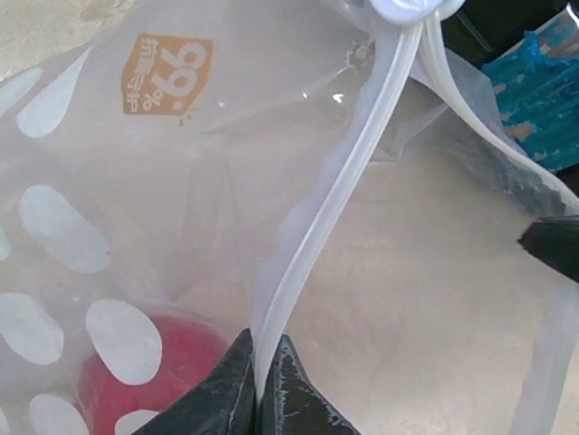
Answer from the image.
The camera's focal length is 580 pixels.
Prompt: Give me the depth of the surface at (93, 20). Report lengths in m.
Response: 0.34 m

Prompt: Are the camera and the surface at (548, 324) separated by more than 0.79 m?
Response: nope

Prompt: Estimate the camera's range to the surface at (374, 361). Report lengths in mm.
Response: 352 mm

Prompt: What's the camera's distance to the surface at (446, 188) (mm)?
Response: 376 mm

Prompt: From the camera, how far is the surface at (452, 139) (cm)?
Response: 38 cm

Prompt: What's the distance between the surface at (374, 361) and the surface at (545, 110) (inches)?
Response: 7 in

